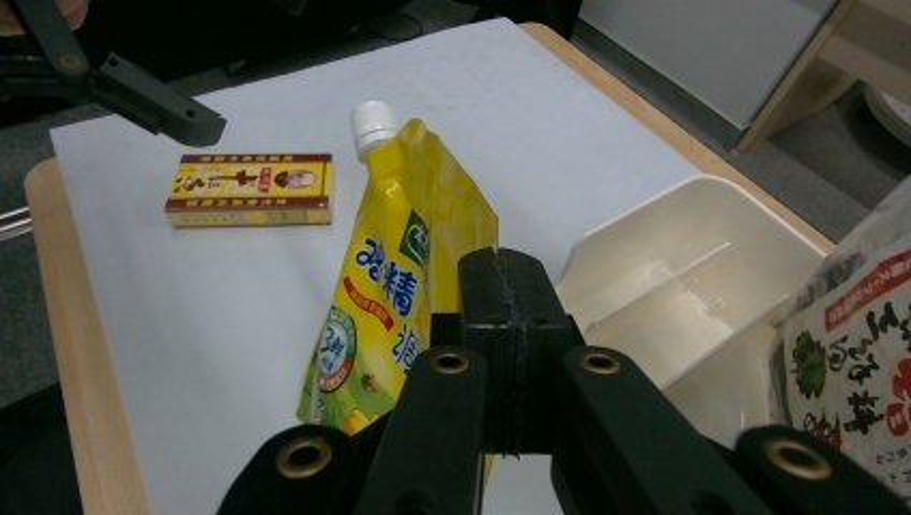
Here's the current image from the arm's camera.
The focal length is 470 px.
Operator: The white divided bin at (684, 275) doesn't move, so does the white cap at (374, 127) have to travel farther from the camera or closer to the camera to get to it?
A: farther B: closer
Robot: A: farther
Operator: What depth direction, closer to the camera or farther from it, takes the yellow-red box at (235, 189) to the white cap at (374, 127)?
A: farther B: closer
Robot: B: closer
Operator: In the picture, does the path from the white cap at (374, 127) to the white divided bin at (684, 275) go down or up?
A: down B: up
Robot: A: down
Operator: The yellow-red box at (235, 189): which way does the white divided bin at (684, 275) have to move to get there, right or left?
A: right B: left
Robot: B: left
